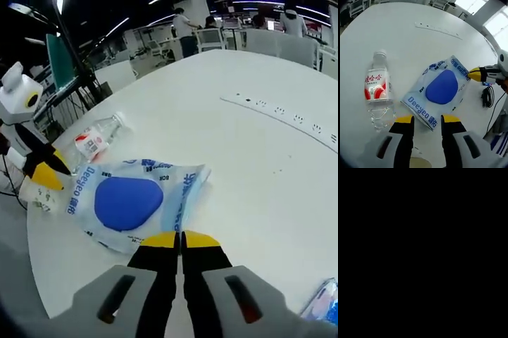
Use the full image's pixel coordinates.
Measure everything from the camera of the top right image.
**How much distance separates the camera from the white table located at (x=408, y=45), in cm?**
20.4 cm

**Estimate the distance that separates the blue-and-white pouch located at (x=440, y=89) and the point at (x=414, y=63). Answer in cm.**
9.8 cm

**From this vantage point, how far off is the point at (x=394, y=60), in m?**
0.178 m

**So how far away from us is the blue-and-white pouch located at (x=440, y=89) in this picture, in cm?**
18.3 cm

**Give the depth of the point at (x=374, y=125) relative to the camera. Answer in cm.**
11.9 cm

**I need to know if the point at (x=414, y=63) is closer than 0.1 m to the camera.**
no

